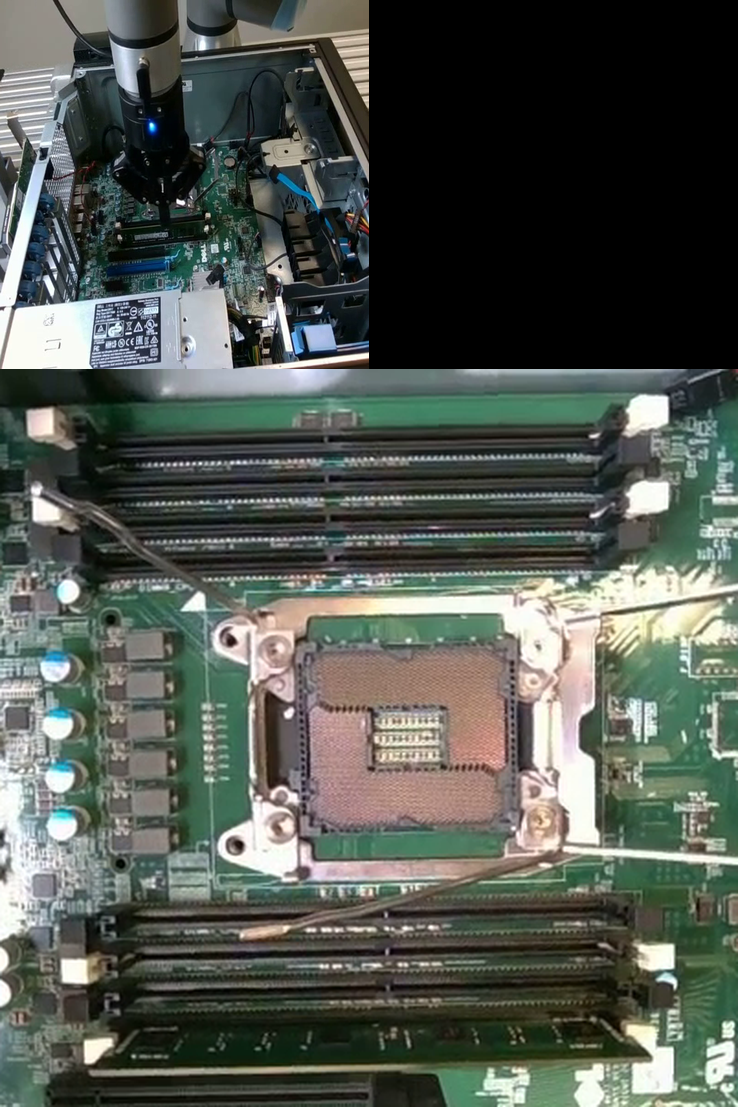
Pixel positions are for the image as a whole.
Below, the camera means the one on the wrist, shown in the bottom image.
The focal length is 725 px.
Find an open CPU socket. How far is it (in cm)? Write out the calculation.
Location: (406, 737)
Edge pixels: (540, 597), (549, 856)
Size in the image = √((549 − 540)² + (856 − 597)²) = 259 px
Physical size ≈ 7.0 cm
Distance = focal length × physical size ÷ size in the image = 725 × 7.0 ÷ 259 = 19.6 cm
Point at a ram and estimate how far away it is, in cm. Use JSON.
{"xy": [225, 1044], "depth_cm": 18.4}
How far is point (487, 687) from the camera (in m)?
0.195
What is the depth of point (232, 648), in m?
0.195
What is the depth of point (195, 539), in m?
0.193
